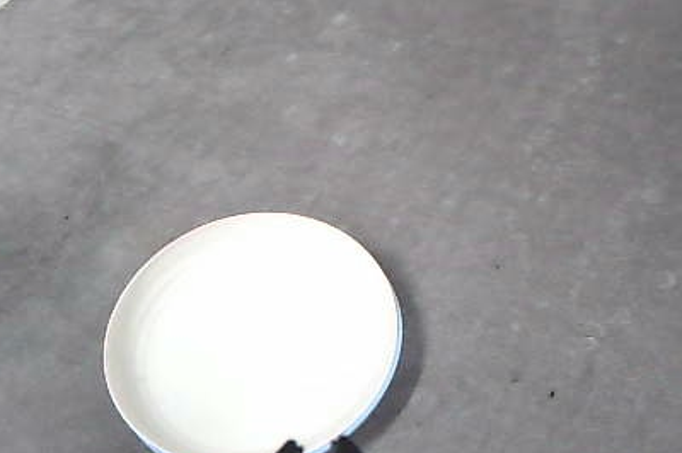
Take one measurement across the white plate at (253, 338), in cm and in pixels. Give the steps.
True size ≈ 20.6 cm
Edge pixels: (106, 381), (396, 304)
Size in pixels = √((396 - 106)² + (381 - 304)²) = 300 px
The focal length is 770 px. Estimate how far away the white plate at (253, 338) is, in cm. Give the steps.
Distance from the camera = focal length · true size / size in pixels = 770 · 20.6 / 300 = 52.9 cm
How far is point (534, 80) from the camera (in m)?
0.666
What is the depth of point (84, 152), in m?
0.724
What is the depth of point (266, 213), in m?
0.595
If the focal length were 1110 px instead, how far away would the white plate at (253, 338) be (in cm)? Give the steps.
Distance from the camera = focal length · true size / size in pixels = 1110 · 20.6 / 300 = 76.2 cm
